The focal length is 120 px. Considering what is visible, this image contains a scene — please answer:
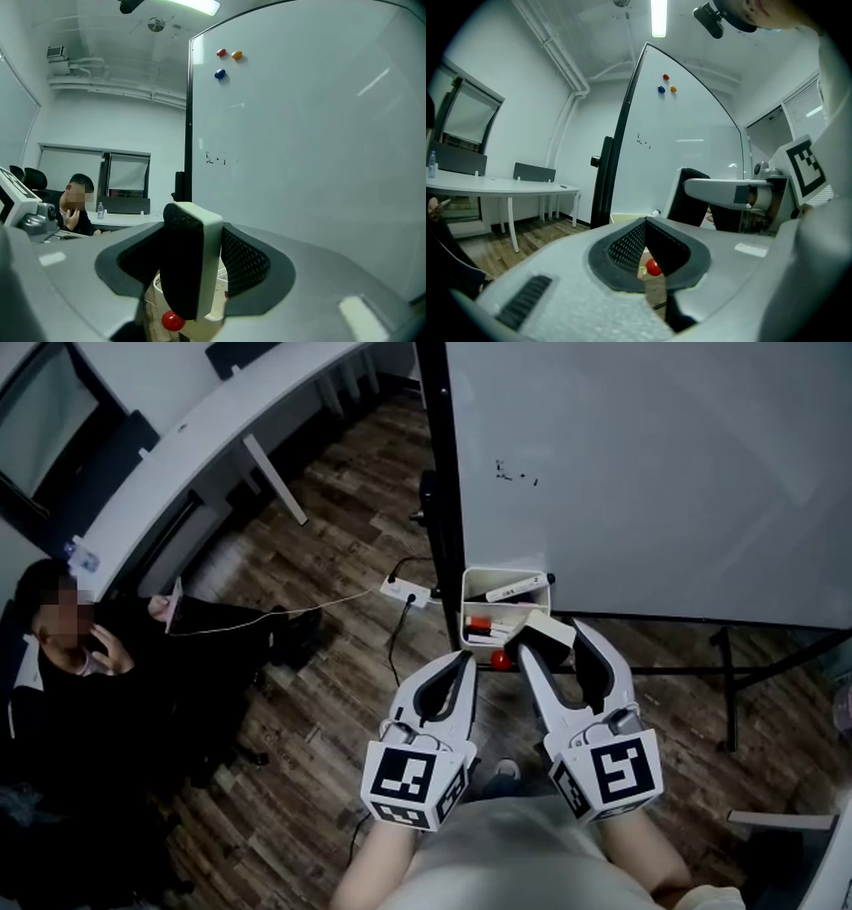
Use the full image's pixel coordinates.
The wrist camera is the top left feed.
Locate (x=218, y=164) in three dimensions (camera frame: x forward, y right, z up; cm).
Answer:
(23.3, 1.0, 1.2)

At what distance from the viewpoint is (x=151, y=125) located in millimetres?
1963

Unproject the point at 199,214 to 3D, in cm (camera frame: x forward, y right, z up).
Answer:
(8.8, -0.9, -3.2)

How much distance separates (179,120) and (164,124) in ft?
1.024

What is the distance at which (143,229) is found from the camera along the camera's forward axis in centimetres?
7.3

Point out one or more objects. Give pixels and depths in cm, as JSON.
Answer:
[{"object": "eraser", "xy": [193, 261], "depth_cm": 8.0}]

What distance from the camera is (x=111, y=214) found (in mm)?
1363

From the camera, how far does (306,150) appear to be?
0.544 feet

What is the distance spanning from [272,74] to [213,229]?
286mm

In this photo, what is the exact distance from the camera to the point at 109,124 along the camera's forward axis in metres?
1.566

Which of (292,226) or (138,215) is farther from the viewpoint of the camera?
(138,215)

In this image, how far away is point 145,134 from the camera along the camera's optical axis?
6.221 ft

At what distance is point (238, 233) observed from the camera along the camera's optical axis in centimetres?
7.8

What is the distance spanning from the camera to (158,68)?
177.7cm

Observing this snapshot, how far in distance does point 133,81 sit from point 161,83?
64.8 cm

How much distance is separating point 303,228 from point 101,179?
246.3 centimetres

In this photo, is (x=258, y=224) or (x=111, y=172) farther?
(x=111, y=172)

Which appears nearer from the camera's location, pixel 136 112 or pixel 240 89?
pixel 240 89
